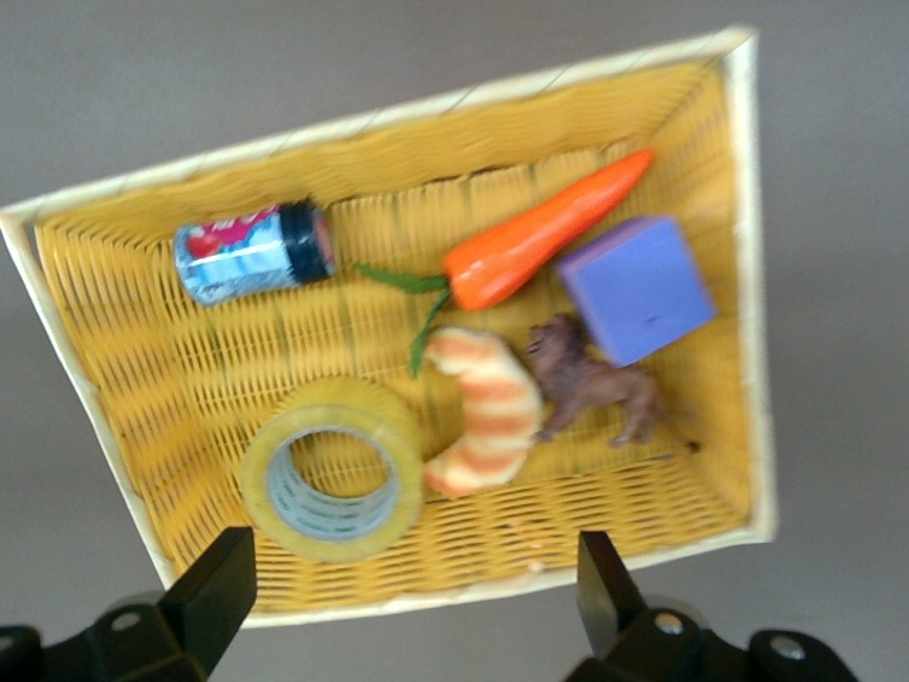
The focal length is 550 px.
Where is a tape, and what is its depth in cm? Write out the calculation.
Location: (320, 526)
Edge pixels: (330, 378), (330, 560)
Size in pixels = 560 - 378 = 182 px
Real size ~ 11.6 cm
Distance from the camera = focal length * real size / size in pixels = 550 * 11.6 / 182 = 35.1 cm
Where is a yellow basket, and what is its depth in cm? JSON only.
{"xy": [178, 380], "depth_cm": 36.4}
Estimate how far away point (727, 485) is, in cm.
35.0
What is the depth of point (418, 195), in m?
0.34
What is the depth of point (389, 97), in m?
0.33
